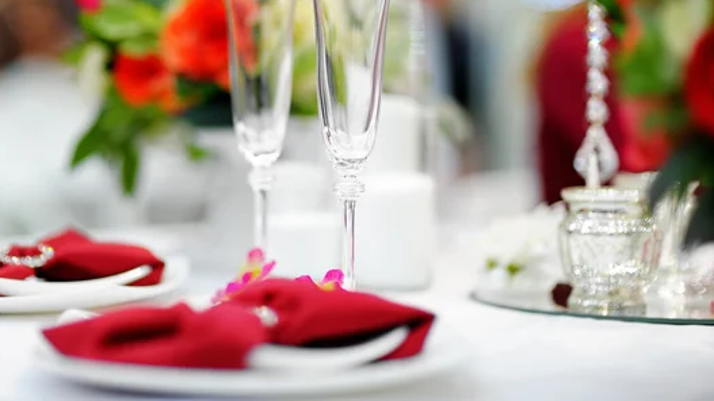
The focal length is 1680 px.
The camera sees the flower arrangement located at column 187, row 27 at a depth of 5 feet.
The camera sees the mercury glass candle holder located at column 609, row 249 at a depth of 4 feet.
The camera sees the tall stemmed glass located at column 348, row 76 at a depth of 3 feet.
The camera sees the white pillar candle located at column 396, row 232 at a depth of 4 feet.
The camera sees the spot at pixel column 110, row 15 at a depth of 5 feet.
The camera sees the folded red napkin located at column 241, row 328 at a depth of 3 feet.
The actual distance between the mercury glass candle holder located at column 609, row 249 and the folded red napkin located at column 241, row 328 is close to 1 foot.
The camera is separated from the spot at pixel column 324, row 236 by 4 feet.
